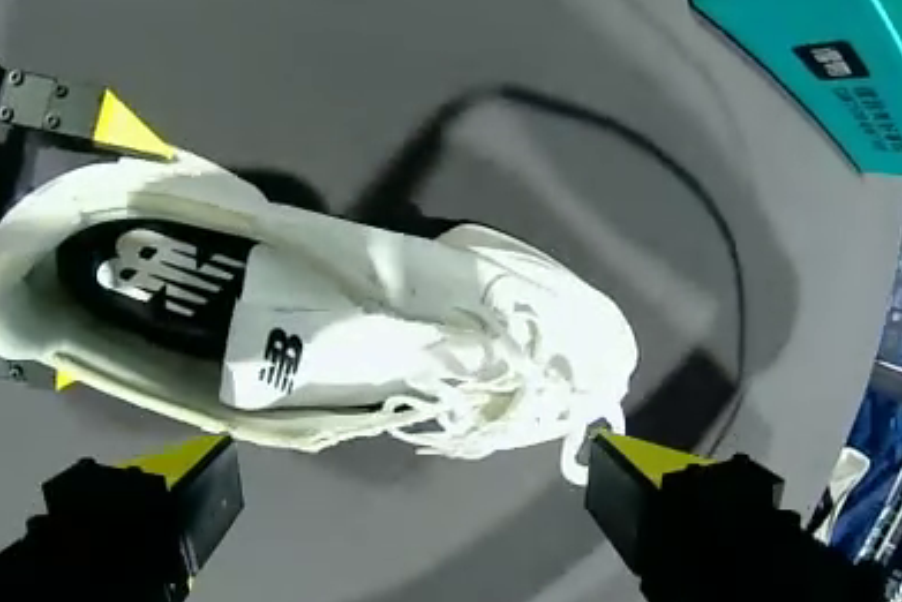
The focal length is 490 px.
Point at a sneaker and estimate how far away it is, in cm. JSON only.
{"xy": [247, 317], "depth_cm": 13.4}
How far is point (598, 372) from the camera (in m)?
0.217
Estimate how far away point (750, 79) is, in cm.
30.9
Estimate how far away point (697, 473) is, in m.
0.070
